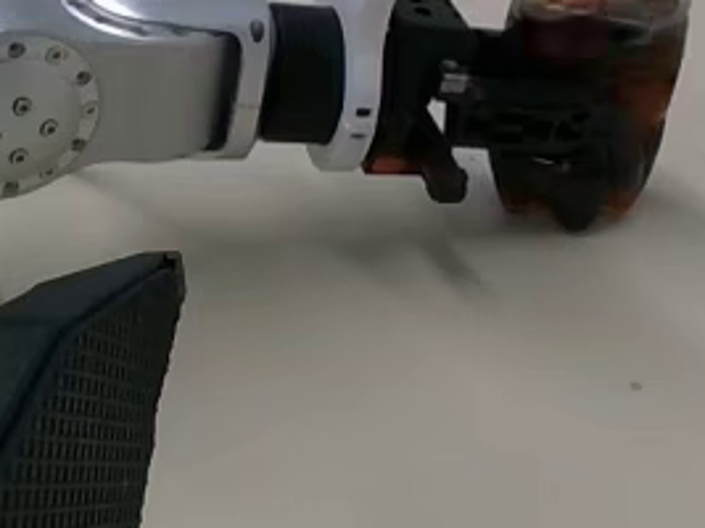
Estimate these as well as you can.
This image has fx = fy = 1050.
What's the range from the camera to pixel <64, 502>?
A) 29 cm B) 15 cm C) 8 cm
C

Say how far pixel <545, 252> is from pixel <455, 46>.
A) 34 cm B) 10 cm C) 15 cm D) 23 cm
B

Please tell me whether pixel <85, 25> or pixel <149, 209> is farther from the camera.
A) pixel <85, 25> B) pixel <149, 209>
B

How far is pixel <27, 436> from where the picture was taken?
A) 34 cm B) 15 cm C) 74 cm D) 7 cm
D

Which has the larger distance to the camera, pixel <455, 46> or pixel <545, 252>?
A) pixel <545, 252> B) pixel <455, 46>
A

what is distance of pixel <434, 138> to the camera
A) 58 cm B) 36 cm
B

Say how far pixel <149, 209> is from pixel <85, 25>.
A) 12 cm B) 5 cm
A

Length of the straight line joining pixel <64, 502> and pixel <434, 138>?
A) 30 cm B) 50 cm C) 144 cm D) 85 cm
A

